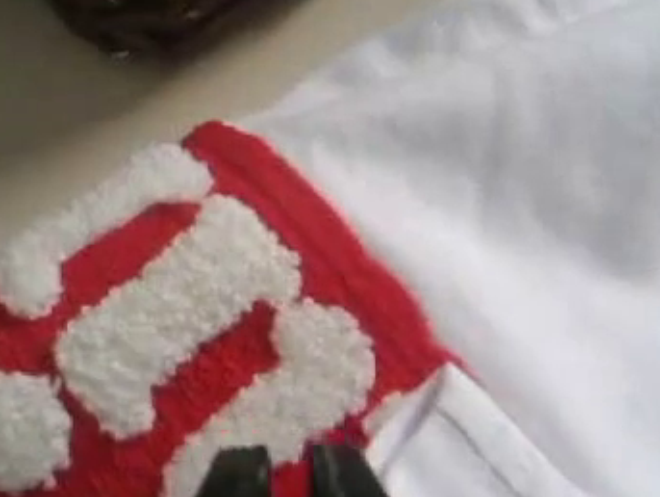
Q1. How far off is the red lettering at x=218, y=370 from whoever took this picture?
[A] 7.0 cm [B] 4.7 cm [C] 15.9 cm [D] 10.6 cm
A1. [C] 15.9 cm

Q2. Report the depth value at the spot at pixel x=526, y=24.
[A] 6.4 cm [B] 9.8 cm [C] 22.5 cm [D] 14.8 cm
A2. [C] 22.5 cm

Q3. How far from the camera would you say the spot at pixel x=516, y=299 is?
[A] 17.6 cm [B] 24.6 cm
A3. [A] 17.6 cm

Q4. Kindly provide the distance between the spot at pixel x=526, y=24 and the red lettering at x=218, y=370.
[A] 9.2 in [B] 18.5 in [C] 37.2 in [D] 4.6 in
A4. [D] 4.6 in

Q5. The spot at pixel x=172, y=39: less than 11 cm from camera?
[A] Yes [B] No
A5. [B] No

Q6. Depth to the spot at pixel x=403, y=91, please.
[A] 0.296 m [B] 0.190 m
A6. [B] 0.190 m

